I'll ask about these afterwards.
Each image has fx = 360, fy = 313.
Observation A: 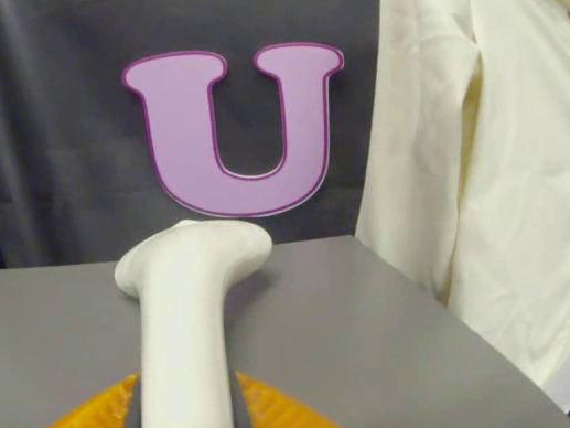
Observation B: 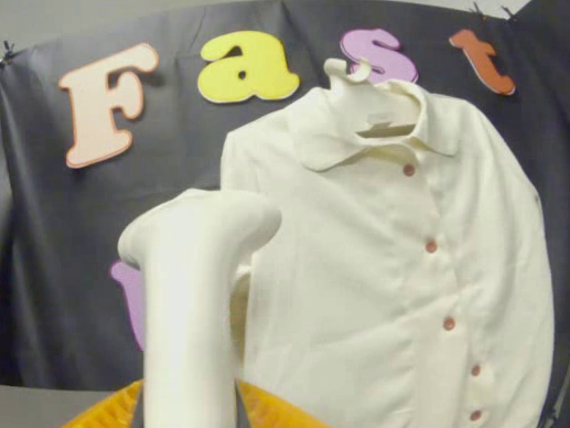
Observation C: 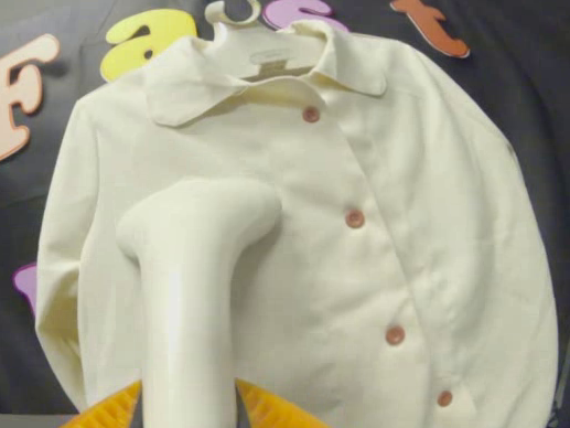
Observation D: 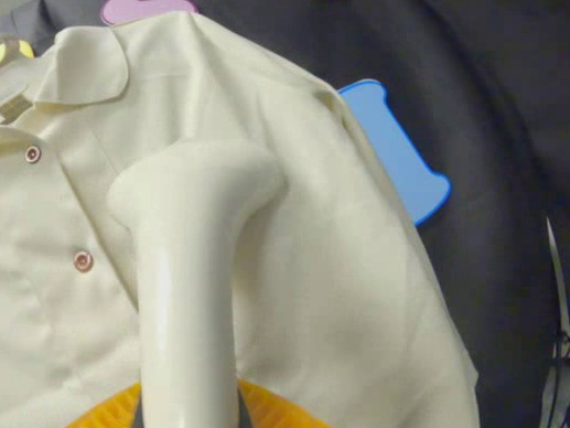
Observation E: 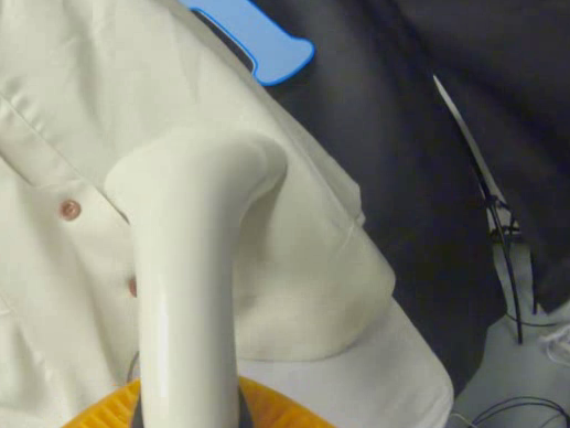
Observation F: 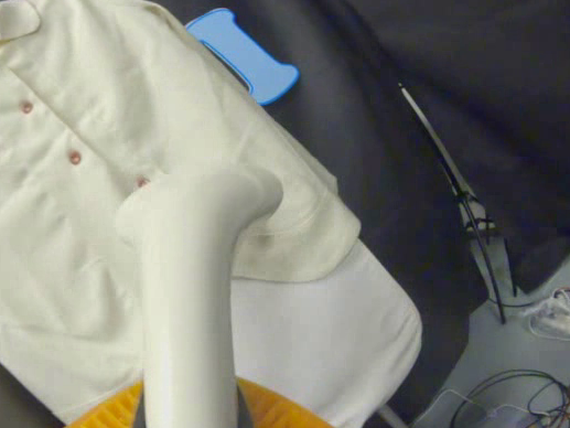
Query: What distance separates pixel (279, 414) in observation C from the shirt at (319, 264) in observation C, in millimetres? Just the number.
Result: 147
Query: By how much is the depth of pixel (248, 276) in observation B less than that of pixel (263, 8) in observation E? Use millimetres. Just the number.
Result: 250
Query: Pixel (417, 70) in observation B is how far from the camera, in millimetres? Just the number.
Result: 860
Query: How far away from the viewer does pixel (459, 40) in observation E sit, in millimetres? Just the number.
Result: 593
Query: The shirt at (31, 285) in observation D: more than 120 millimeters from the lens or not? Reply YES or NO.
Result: YES
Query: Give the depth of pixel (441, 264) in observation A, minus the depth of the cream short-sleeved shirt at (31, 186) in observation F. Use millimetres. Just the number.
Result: -54
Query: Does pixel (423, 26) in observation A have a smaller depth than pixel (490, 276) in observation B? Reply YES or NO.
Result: YES
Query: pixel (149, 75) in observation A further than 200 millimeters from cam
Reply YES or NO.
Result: YES
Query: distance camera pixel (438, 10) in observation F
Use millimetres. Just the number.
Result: 655
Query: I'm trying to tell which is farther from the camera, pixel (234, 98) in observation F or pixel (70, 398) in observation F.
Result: pixel (234, 98) in observation F
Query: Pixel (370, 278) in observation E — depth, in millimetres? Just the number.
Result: 222
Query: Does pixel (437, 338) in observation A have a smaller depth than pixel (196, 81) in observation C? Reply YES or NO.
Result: YES
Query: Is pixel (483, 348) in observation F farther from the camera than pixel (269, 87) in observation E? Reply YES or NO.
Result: YES
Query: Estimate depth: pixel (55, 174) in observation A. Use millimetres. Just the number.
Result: 464
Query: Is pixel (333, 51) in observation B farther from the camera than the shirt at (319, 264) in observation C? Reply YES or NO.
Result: YES
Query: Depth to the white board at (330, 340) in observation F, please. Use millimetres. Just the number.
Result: 329
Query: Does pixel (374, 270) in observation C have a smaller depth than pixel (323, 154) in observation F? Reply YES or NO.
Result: YES
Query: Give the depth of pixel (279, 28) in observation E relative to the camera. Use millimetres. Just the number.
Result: 601
